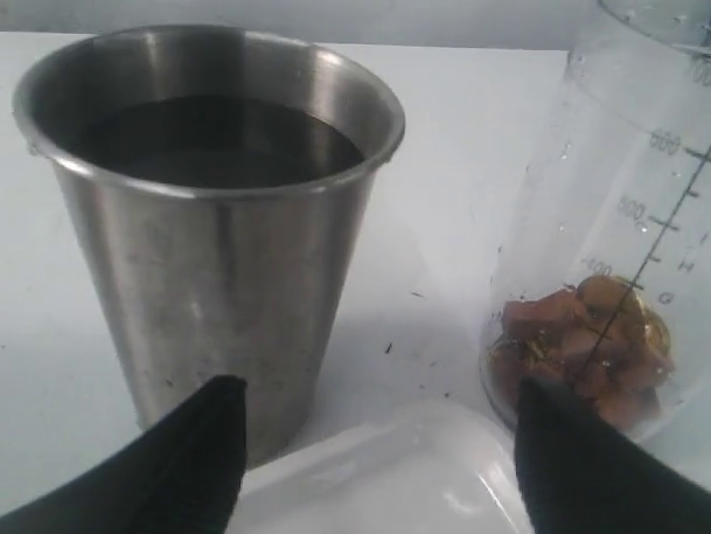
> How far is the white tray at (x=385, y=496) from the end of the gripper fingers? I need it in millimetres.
90 mm
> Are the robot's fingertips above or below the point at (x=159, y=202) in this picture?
below
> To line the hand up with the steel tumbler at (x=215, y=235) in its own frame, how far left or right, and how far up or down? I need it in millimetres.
34 mm left; 34 mm up
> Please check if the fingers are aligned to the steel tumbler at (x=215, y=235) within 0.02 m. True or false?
false
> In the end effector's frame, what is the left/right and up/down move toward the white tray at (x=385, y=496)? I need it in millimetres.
3 mm right; 72 mm down
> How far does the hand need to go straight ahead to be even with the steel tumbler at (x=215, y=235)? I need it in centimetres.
1.2 cm
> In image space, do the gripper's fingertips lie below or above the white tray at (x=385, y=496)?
above
